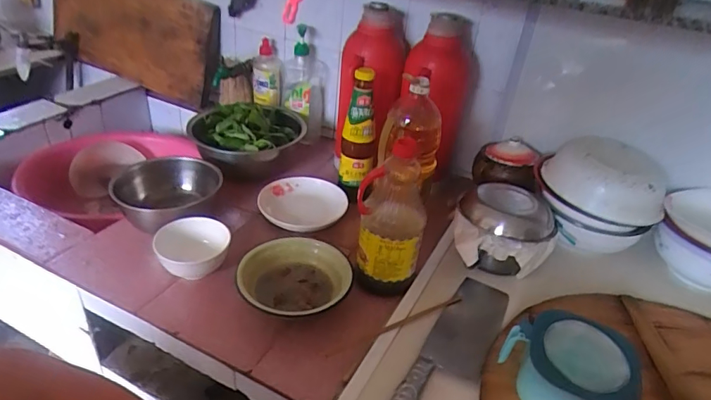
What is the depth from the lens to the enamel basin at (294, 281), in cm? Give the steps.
Opposite edges: (235, 276), (353, 276)
Physical size parallel to the image plane: about 18.4 cm
Size in pixels = 353 - 235 = 118 px
Focal length: about 480 px
Depth = focal length * physical size / size in pixels = 480 * 18.4 / 118 = 74.8 cm
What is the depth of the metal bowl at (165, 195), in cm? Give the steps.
Opposite edges: (119, 208), (221, 171)
Physical size parallel to the image plane: about 19.9 cm
Size in pixels = sqrt((221 - 119)^2 + (208 - 171)^2) = 109 px
Depth = focal length * physical size / size in pixels = 480 * 19.9 / 109 = 87.6 cm
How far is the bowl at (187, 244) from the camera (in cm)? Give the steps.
Opposite edges: (152, 246), (229, 246)
Physical size parallel to the image plane: about 12.5 cm
Size in pixels = 229 - 152 = 77 px
Depth = focal length * physical size / size in pixels = 480 * 12.5 / 77 = 77.9 cm
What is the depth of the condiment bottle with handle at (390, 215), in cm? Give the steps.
Opposite edges: (397, 139), (391, 295)
Physical size parallel to the image plane: about 24.2 cm
Size in pixels = sqrt((397 - 391)^2 + (295 - 139)^2) = 156 px
Depth = focal length * physical size / size in pixels = 480 * 24.2 / 156 = 74.5 cm
